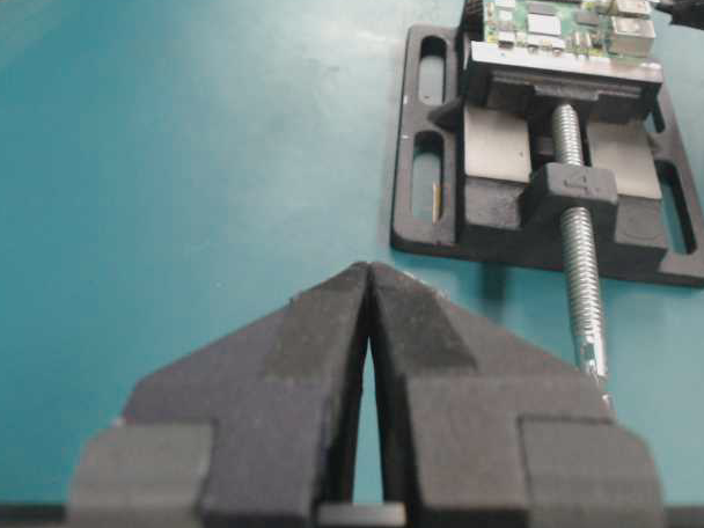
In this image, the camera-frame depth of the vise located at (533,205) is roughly 0.347 m.
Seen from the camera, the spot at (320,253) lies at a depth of 0.368 m.
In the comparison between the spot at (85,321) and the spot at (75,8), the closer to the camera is the spot at (85,321).
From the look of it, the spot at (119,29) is 0.474 m from the camera.
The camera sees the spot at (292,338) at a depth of 0.098 m.
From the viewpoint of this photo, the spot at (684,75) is 0.493 m away.
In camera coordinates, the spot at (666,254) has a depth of 0.356 m.
